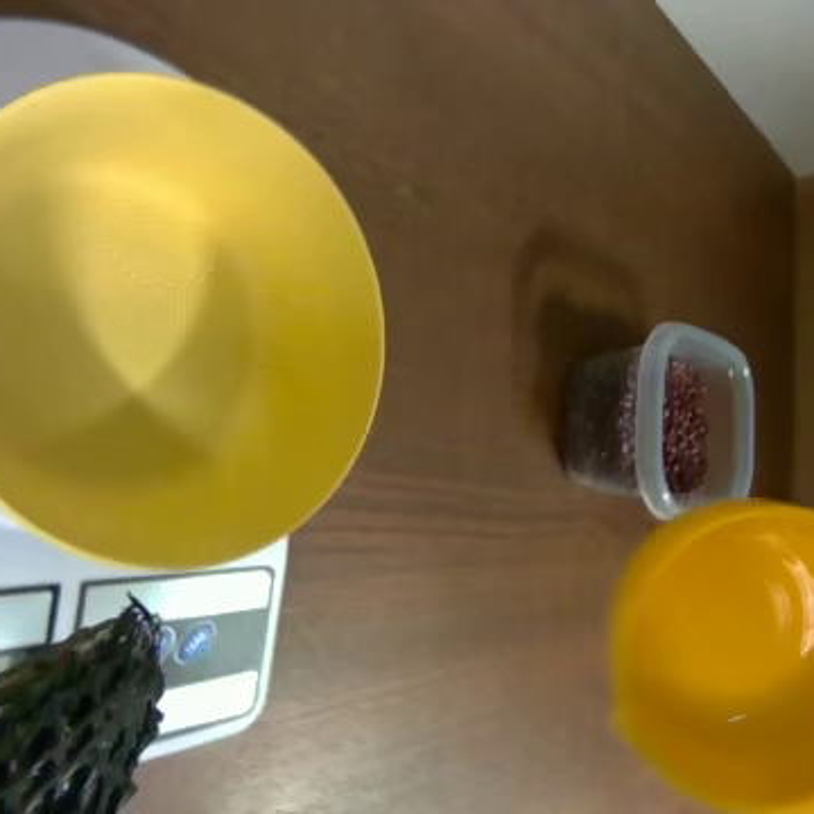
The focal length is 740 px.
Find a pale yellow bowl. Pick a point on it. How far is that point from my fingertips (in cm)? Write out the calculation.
Where the fingertips would meet: pixel (505, 668), depth ~ 9.5 cm
Pale yellow bowl: pixel (141, 297), depth ~ 21.1 cm
Forward = object depth - fingertip depth = 21.1 - 9.5 = 11.6 cm
Right of the fingertips ~ -10.6 cm
Down from the fingertips ~ -6.6 cm
Straight-line distance = sqrt(forward**2 + right**2 + down**2) = sqrt(11.6**2 + (-10.6)**2 + (-6.6)**2) = 17.0 cm
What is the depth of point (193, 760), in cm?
26.6
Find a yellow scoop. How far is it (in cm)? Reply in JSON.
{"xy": [760, 584], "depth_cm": 16.6}
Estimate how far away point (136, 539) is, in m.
0.18
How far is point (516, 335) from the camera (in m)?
0.43
